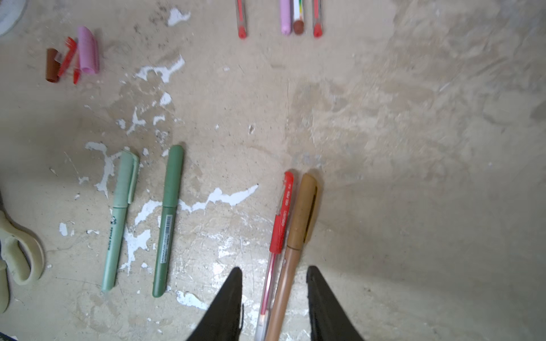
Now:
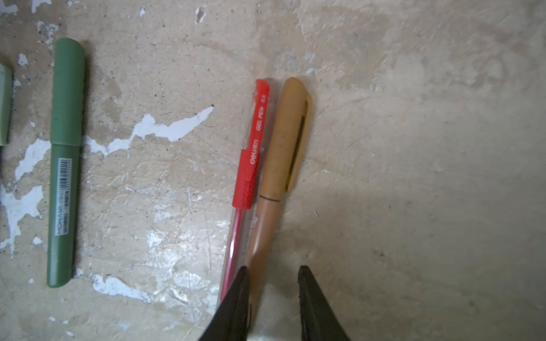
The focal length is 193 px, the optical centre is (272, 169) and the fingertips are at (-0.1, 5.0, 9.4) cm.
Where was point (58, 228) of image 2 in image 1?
[162, 258]
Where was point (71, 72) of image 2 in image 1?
[177, 164]
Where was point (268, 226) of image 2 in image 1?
[292, 266]
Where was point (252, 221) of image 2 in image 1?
[281, 261]
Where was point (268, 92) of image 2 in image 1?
[292, 181]
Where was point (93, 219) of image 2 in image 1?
[180, 253]
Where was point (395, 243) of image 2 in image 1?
[378, 283]
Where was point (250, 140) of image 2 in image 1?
[281, 211]
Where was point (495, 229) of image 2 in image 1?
[448, 278]
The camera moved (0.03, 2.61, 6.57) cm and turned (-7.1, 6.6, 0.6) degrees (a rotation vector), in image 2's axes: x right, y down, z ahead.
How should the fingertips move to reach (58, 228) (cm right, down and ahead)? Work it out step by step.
In image 1: (162, 258)
Lens distortion: small
Without the rotation = (162, 258) rotated by (7.1, -6.6, -0.6) degrees = (138, 237)
Parallax in x = 138 − 58 = 80 px
Pixels from centre = 138 − 272 = -134 px
Depth = (focal length × move right − pixels from centre × move ahead) ÷ parallax = (193 × 0.03 − (-134) × 6.57) ÷ 80 = (5.79 − (-880.38)) ÷ 80 = 886.17 ÷ 80 = 11.1 cm
Right of the camera ≈ -12.4 cm
Down from the camera ≈ 3.2 cm
Offset = (right, down, depth) − fingertips = (-12.4, 3.2, 11.1) − (-0.1, 5.0, 9.4) = (-12.3, -1.8, 1.7) cm
Between the fingers? no
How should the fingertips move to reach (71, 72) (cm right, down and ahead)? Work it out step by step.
In image 1: (177, 164)
Lens distortion: small
Without the rotation = (177, 164) rotated by (7.1, -6.6, -0.6) degrees = (146, 140)
Parallax in x = 146 − 71 = 75 px
Pixels from centre = 146 − 272 = -126 px
Depth = (focal length × move right − pixels from centre × move ahead) ÷ parallax = (193 × 0.03 − (-126) × 6.57) ÷ 75 = (5.79 − (-827.82)) ÷ 75 = 833.61 ÷ 75 = 11.1 cm
Right of the camera ≈ -11.6 cm
Down from the camera ≈ -5.2 cm
Offset = (right, down, depth) − fingertips = (-11.6, -5.2, 11.1) − (-0.1, 5.0, 9.4) = (-11.5, -10.2, 1.7) cm
Between the fingers? no
